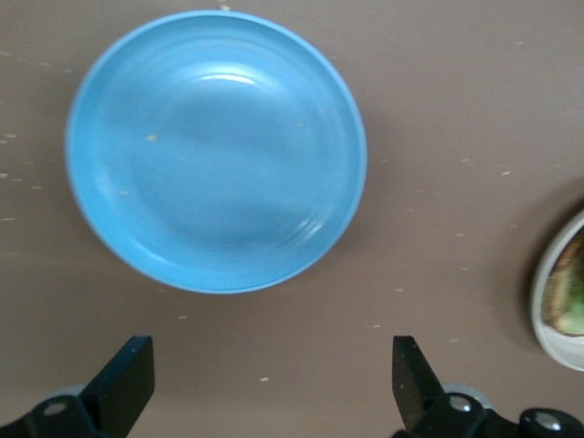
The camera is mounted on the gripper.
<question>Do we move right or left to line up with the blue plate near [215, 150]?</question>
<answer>Left.</answer>
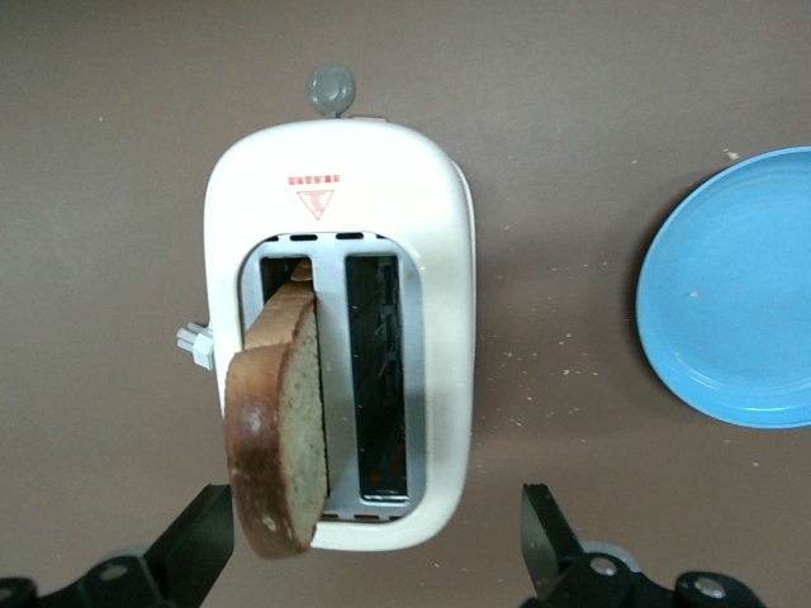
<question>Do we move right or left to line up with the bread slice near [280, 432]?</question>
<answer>Left.</answer>
